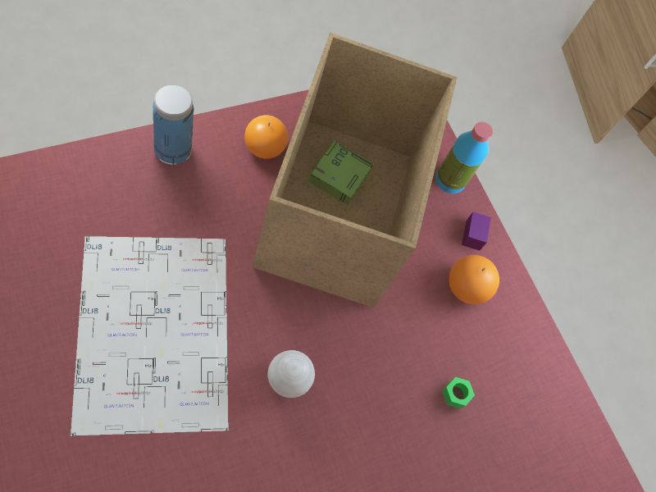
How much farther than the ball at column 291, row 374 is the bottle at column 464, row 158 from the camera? Close to 165 millimeters.
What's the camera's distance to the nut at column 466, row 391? Roughly 1123 millimeters.
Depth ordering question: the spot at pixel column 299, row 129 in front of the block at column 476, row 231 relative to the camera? yes
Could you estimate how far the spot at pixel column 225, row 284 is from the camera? 1135 millimeters or so.
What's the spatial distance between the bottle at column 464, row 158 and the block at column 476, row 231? Estimated: 123 millimeters.
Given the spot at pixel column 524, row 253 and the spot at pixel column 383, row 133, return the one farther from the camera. It would be the spot at pixel column 524, row 253.
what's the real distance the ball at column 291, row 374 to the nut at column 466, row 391 It's about 278 millimeters.
